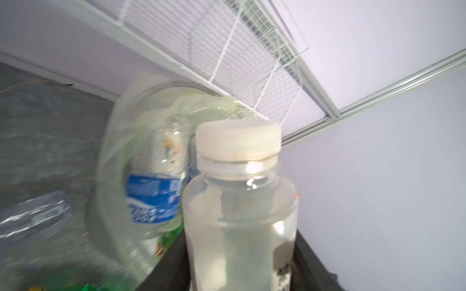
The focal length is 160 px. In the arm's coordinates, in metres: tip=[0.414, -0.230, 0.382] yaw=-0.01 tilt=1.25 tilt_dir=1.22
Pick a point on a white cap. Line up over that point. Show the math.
White cap: at (232, 140)
Where the gripper would land: (89, 264)
Offset right in the picture ≈ -0.038 m, ignoring height (the point only appears right of the landing spot because of the viewpoint)
Offset up in the picture ≈ 0.026 m
Picture right, in the arm's axes = (cos(yaw), sin(yaw)) = (cos(-0.01), sin(-0.01)) = (1.000, -0.010)
Picture up, in the arm's axes = (-sin(yaw), cos(yaw)) = (0.010, 1.000)
Move = offset right × picture right + offset up × picture up = -0.038 × (1.000, -0.010) + 0.026 × (0.010, 1.000) = (-0.038, 0.026) m
Goal = tip + move = (0.414, -0.230) + (-0.038, 0.026) = (0.376, -0.204) m
Length of the move = √((-0.038)² + 0.026²) = 0.046 m
Lined up to begin with (within 0.02 m)? 0.046 ≥ 0.02, so no
